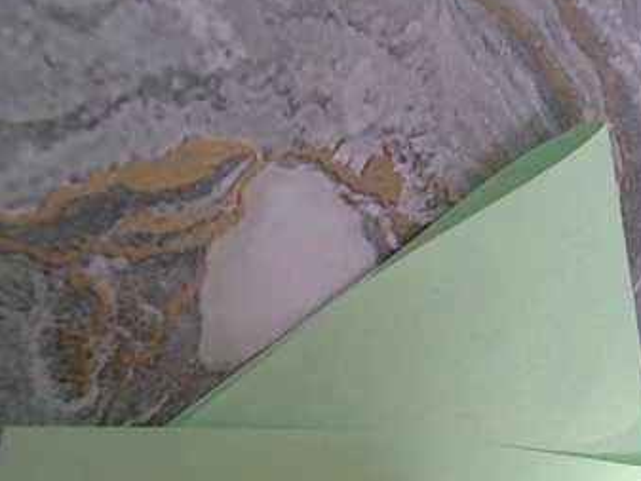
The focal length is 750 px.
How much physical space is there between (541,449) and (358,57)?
2.25 inches

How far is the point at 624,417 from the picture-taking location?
0.350ft

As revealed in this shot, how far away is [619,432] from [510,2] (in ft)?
0.214

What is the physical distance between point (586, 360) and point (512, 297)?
0.020 m

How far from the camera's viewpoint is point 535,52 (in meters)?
0.083

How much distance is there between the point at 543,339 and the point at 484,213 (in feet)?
0.066

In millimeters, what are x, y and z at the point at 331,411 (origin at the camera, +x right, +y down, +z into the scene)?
(1, 17, 74)

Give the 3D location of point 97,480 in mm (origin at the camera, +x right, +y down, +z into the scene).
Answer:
(-18, 20, 61)

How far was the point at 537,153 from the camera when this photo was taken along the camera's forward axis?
0.086m

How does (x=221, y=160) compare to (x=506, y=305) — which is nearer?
(x=221, y=160)

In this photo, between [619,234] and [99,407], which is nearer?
[99,407]

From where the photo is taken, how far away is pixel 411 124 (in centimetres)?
7.5

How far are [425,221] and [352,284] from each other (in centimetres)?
1.1

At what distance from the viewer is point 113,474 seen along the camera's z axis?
0.062 m

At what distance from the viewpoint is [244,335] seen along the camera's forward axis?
68 millimetres

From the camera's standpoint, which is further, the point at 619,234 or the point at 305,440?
the point at 619,234

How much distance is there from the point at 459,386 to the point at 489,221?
0.063 ft

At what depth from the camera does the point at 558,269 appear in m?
0.090

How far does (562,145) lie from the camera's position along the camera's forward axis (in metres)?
0.088

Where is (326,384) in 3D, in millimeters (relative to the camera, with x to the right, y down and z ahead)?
(1, 14, 73)

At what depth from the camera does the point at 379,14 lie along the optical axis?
7.0 centimetres
